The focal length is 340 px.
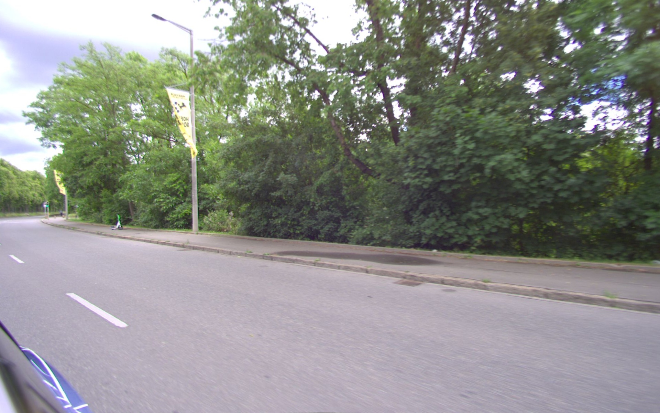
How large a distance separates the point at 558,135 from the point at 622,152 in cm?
321

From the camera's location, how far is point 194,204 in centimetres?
2186

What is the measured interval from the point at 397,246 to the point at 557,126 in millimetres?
5321

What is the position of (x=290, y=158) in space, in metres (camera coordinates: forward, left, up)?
(12.94, 1.30, 1.73)

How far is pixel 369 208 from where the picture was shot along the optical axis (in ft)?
44.6

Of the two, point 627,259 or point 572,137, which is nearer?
point 572,137

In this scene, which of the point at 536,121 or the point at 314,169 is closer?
the point at 536,121

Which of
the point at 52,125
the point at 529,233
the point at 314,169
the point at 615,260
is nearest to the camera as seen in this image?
the point at 615,260

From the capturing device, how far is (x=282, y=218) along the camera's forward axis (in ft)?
45.9

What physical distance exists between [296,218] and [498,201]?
742 centimetres

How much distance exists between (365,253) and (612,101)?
6355 millimetres

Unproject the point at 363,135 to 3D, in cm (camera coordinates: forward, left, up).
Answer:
(1291, -147, 257)

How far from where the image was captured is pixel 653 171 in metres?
9.31

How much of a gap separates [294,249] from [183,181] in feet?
47.3

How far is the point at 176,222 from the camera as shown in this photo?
21986 millimetres

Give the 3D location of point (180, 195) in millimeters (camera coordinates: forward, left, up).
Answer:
(21688, 9155, 618)

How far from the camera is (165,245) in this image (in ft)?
49.3

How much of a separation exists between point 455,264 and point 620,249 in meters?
4.05

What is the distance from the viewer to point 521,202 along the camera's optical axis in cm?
835

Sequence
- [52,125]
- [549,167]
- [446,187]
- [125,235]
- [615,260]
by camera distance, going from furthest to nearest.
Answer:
[52,125], [125,235], [446,187], [549,167], [615,260]

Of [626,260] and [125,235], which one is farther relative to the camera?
[125,235]

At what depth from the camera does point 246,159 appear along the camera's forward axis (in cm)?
1608

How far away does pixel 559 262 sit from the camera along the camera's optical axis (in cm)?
749
